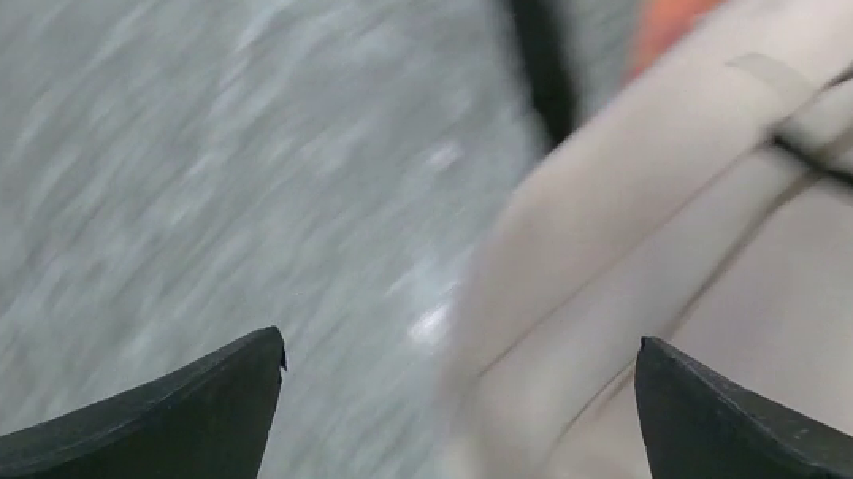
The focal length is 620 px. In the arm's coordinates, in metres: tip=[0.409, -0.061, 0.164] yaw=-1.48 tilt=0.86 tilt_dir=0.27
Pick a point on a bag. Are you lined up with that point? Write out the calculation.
Bag: at (771, 210)
Where the gripper would land if it went straight down: (517, 311)
Gap right in the picture ≈ 0.092 m
Gap up in the picture ≈ 0.039 m
Picture right, in the arm's axes = (cos(yaw), sin(yaw)) = (cos(-1.48), sin(-1.48)) = (0.091, -0.996)
Picture up, in the arm's axes = (-sin(yaw), cos(yaw)) = (0.996, 0.091)
Move = gap right × picture right + gap up × picture up = 0.092 × (0.091, -0.996) + 0.039 × (0.996, 0.091) = (0.047, -0.088) m
Target = tip + move = (0.409, -0.061) + (0.047, -0.088) = (0.456, -0.149) m
Distance to move = √(0.047² + (-0.088)²) = 0.100 m
Lined up (within 0.02 m)? 0.100 ≥ 0.02, so no
